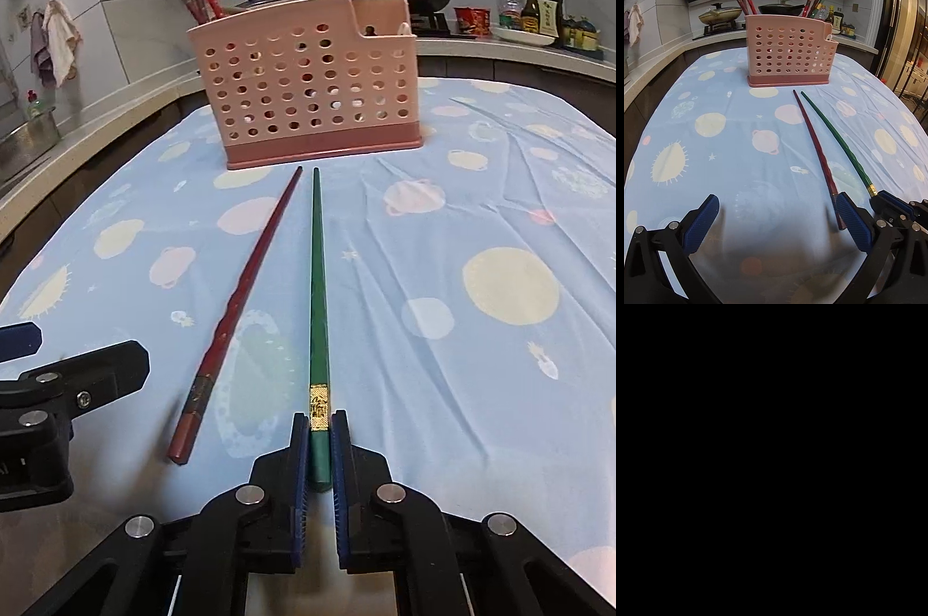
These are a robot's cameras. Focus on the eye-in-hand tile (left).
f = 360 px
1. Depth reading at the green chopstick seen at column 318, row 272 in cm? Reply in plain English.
I'd say 18.2cm.
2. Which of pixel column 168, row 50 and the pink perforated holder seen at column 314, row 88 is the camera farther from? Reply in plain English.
The farther one is pixel column 168, row 50.
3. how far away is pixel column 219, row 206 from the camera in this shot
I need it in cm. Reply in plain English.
The depth is 26.5cm.
